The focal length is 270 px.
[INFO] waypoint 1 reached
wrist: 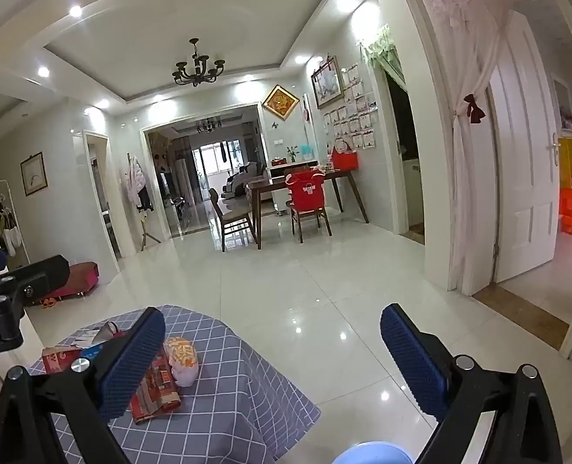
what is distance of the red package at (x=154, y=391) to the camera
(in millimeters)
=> About 312 mm.
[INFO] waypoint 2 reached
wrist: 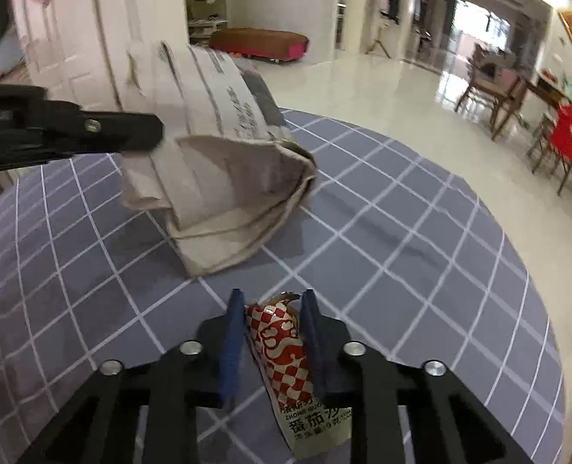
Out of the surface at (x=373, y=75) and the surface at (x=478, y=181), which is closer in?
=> The surface at (x=478, y=181).
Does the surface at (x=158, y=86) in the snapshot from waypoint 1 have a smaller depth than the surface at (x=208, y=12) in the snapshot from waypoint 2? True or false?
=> False.
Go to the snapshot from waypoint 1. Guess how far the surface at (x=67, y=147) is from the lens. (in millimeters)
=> About 2525 mm.
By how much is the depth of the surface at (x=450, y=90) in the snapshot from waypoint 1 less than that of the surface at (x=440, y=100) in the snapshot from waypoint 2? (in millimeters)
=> 1112 mm.
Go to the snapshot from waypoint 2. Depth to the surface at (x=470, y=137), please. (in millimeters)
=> About 1774 mm.
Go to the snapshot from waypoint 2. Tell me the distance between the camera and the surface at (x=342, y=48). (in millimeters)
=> About 3159 mm.
